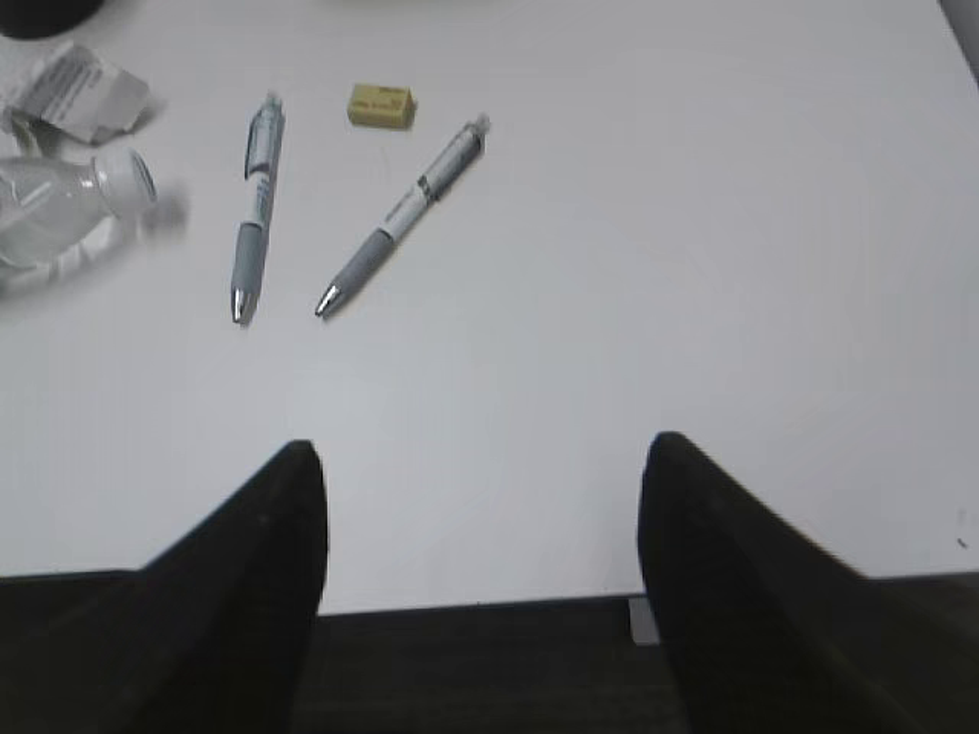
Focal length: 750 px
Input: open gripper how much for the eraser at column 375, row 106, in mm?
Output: 23 mm
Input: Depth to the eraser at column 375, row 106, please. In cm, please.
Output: 41.3 cm
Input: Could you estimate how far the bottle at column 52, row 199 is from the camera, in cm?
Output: 35.8 cm
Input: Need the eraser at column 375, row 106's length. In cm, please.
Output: 3.5 cm
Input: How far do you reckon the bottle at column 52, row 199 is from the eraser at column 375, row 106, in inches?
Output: 6.5 in
